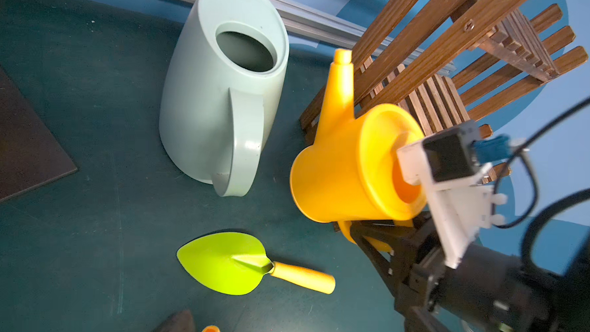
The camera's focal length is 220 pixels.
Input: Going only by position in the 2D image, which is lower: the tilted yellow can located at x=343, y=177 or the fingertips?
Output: the fingertips
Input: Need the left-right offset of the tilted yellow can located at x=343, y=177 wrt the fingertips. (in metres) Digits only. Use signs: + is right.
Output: 0.035
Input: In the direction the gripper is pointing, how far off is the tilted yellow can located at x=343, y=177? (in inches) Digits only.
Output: 4.1
